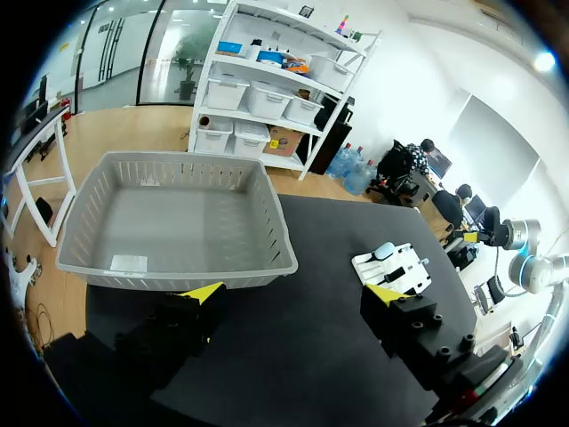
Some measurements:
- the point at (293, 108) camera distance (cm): 139.3
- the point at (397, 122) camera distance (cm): 214.2
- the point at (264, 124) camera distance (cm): 166.1
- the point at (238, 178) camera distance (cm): 37.8
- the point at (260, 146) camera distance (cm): 153.9
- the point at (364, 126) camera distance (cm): 213.2
